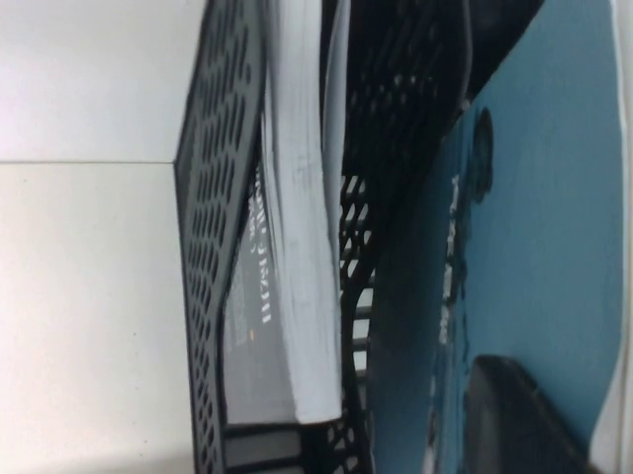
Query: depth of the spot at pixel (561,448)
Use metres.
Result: 0.079 metres from the camera.
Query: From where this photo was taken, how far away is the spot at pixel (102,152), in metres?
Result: It's 0.465 metres away.
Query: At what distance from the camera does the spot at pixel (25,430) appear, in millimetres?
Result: I'd estimate 394 millimetres.
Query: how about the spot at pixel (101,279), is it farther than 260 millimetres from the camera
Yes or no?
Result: Yes.
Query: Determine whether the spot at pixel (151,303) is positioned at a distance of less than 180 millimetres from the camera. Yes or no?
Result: No.
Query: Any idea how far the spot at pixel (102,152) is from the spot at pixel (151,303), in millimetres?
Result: Just about 124 millimetres.
